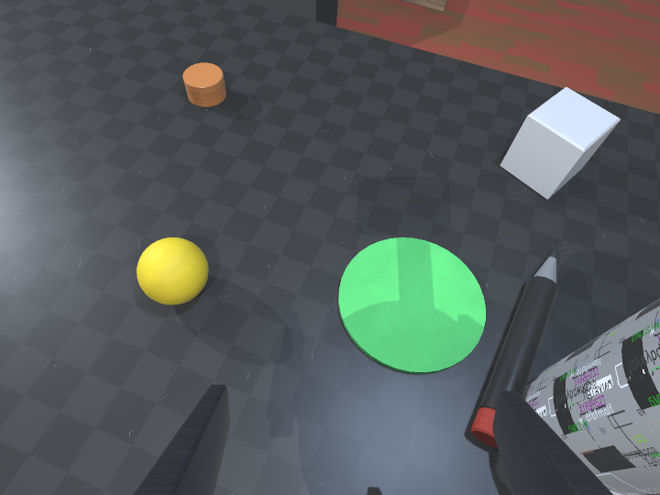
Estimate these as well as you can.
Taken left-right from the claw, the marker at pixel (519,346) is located 10 centimeters to the right.
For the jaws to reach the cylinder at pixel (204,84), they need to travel 11 centimeters to the left, 8 centimeters up and 26 centimeters forward.
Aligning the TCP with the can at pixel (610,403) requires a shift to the right.
